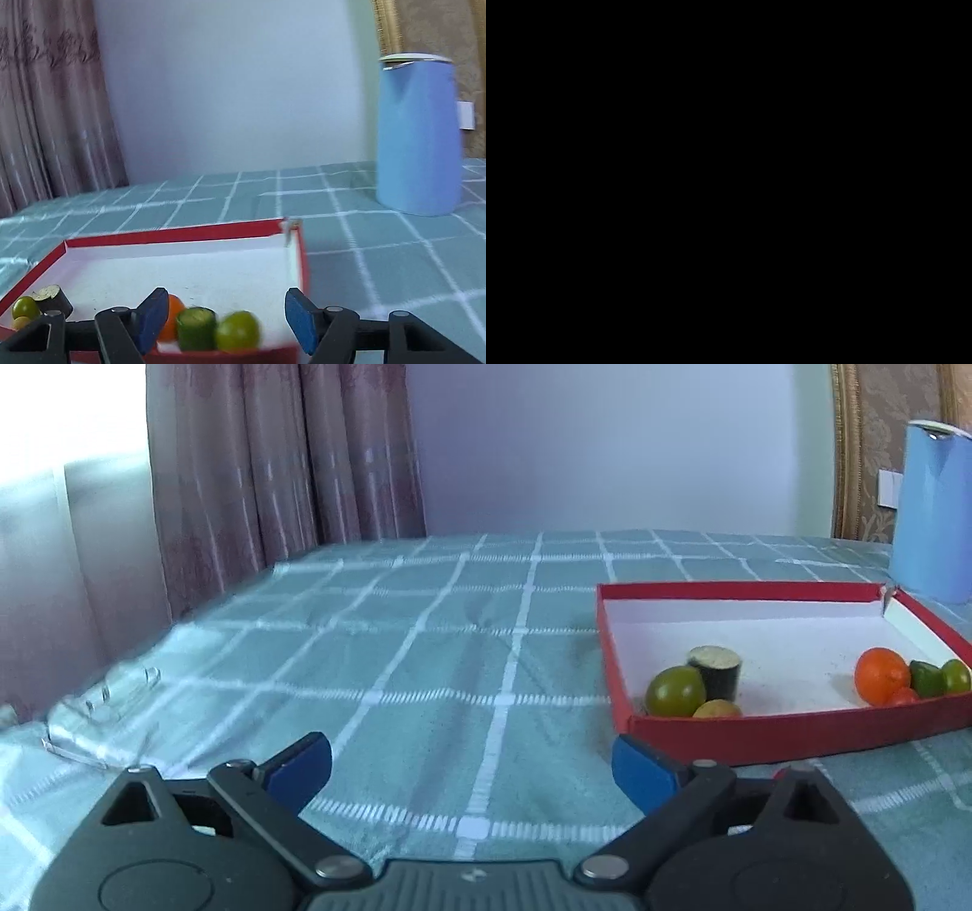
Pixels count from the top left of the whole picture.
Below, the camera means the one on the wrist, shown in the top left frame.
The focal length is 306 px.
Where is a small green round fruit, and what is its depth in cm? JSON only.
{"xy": [236, 331], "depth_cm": 20.7}
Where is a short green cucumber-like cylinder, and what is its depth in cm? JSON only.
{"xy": [195, 328], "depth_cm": 21.6}
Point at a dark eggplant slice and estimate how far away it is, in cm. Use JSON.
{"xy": [53, 299], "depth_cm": 26.9}
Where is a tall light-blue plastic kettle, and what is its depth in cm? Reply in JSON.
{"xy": [418, 134], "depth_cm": 34.5}
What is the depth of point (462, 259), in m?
0.262
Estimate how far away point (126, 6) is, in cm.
109.9
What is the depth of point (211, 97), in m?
1.147
